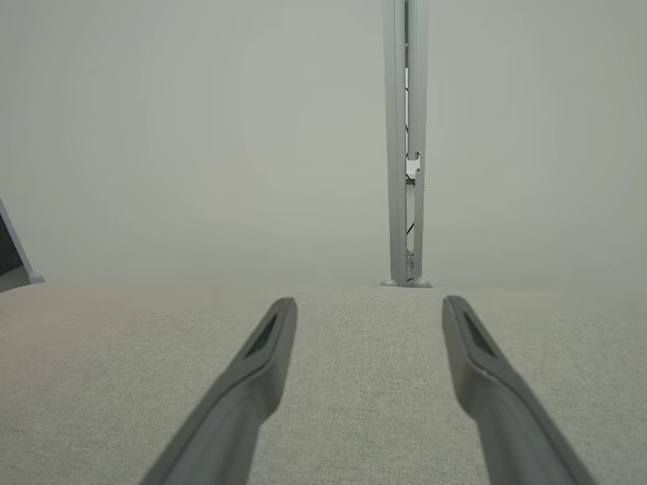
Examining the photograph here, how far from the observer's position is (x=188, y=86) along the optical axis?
75.5cm

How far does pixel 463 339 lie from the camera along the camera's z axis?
3.29 inches

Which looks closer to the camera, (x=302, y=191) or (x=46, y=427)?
(x=46, y=427)

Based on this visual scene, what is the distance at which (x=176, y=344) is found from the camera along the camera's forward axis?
37.0cm

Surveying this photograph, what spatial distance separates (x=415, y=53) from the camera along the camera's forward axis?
0.63 meters

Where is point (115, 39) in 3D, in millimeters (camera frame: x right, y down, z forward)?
(-399, -390, 762)

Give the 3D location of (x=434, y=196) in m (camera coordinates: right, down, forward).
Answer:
(0.216, -0.089, 0.698)

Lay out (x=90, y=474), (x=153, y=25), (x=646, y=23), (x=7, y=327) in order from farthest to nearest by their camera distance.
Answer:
(x=153, y=25) > (x=646, y=23) > (x=7, y=327) > (x=90, y=474)

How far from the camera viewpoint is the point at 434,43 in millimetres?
615

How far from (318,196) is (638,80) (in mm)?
581

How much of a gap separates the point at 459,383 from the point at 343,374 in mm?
230

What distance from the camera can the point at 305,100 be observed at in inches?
27.56

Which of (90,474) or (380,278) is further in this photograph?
(380,278)

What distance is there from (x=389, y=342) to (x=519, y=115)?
0.50 m

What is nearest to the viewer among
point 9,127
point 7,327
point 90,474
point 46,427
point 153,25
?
point 90,474

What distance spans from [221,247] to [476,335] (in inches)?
32.35

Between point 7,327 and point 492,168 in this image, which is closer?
point 7,327

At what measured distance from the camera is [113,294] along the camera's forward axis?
53.1 centimetres

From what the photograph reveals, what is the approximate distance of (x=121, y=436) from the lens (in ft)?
0.86

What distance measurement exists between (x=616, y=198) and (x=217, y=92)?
0.77 metres

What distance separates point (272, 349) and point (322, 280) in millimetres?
736

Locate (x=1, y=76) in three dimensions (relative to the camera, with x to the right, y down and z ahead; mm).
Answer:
(-701, -360, 863)

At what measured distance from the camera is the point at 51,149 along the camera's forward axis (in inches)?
35.24
